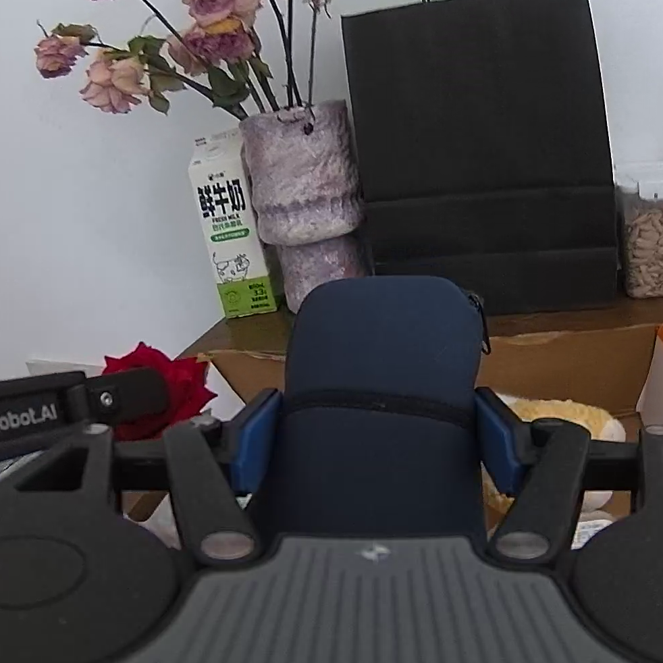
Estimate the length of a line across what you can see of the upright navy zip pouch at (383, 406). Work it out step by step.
Actual size ≈ 5.0 cm
Endpoints: (281, 405), (474, 408)
Size in the image = √((474 - 281)² + (408 - 405)²) = 193 px
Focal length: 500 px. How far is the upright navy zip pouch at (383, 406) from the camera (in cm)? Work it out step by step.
Distance from the camera = focal length × actual size / size in the image = 500 × 5.0 / 193 = 13.0 cm
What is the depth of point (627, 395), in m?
0.305
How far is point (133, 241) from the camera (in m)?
0.780
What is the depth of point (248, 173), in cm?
58.3
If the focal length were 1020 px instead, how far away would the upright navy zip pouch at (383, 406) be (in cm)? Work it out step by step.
Distance from the camera = focal length × actual size / size in the image = 1020 × 5.0 / 193 = 26.4 cm
